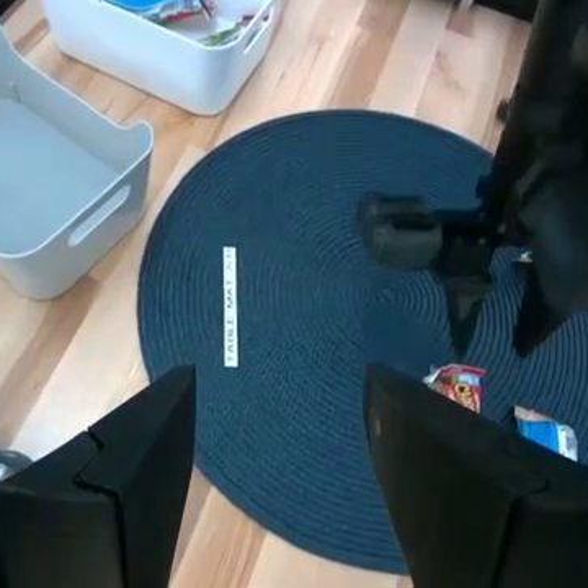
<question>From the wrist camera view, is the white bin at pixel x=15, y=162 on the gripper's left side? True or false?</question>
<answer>true</answer>
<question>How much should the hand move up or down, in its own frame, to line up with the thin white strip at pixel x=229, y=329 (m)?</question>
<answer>You'd move 0.100 m down.</answer>
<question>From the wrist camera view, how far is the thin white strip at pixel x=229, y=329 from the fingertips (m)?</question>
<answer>Around 0.285 m, I'd say.</answer>
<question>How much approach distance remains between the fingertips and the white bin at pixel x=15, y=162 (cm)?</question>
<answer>35.0 cm from the fingertips.</answer>
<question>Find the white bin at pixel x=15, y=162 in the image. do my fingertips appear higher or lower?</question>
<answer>In the image, the fingertips appear lower than the white bin at pixel x=15, y=162.</answer>
